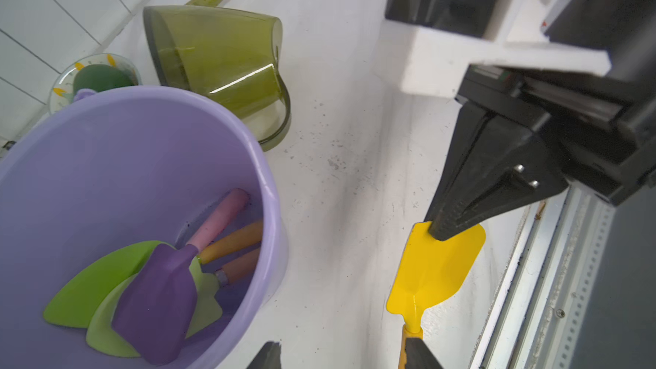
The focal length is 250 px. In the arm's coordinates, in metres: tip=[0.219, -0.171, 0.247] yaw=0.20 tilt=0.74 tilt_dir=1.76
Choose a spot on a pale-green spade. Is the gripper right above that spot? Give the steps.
Pale-green spade: at (206, 304)
Spot straight below the gripper: (332, 302)
Error right in the picture ≈ -0.125 m
Error up in the picture ≈ 0.004 m
Picture right, in the arm's axes = (cos(yaw), sin(yaw)) = (cos(0.20), sin(0.20)) = (0.980, 0.199)
Picture up, in the arm's axes = (-sin(yaw), cos(yaw)) = (-0.199, 0.980)
Move = error right × picture right + error up × picture up = -0.125 × (0.980, 0.199) + 0.004 × (-0.199, 0.980) = (-0.123, -0.021) m
Target = tip + move = (0.219, -0.171) + (-0.123, -0.021) = (0.096, -0.192) m
Distance to move = √((-0.123)² + (-0.021)²) = 0.125 m
Lined up (within 0.02 m)? 0.125 ≥ 0.02, so no
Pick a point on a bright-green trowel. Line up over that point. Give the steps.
Bright-green trowel: at (89, 286)
Spot straight below the gripper: (332, 302)
Error right in the picture ≈ -0.196 m
Error up in the picture ≈ 0.021 m
Picture right, in the arm's axes = (cos(yaw), sin(yaw)) = (cos(0.20), sin(0.20)) = (0.980, 0.199)
Picture up, in the arm's axes = (-sin(yaw), cos(yaw)) = (-0.199, 0.980)
Move = error right × picture right + error up × picture up = -0.196 × (0.980, 0.199) + 0.021 × (-0.199, 0.980) = (-0.196, -0.018) m
Target = tip + move = (0.219, -0.171) + (-0.196, -0.018) = (0.023, -0.189) m
Distance to move = √((-0.196)² + (-0.018)²) = 0.197 m
Lined up to begin with (within 0.02 m)? 0.197 ≥ 0.02, so no
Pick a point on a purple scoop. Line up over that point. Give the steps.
Purple scoop: at (160, 293)
Spot straight below the gripper: (332, 302)
Error right in the picture ≈ -0.147 m
Error up in the picture ≈ 0.015 m
Picture right, in the arm's axes = (cos(yaw), sin(yaw)) = (cos(0.20), sin(0.20)) = (0.980, 0.199)
Picture up, in the arm's axes = (-sin(yaw), cos(yaw)) = (-0.199, 0.980)
Move = error right × picture right + error up × picture up = -0.147 × (0.980, 0.199) + 0.015 × (-0.199, 0.980) = (-0.147, -0.015) m
Target = tip + move = (0.219, -0.171) + (-0.147, -0.015) = (0.072, -0.186) m
Distance to move = √((-0.147)² + (-0.015)²) = 0.148 m
Lined up to begin with (within 0.02 m)? 0.148 ≥ 0.02, so no
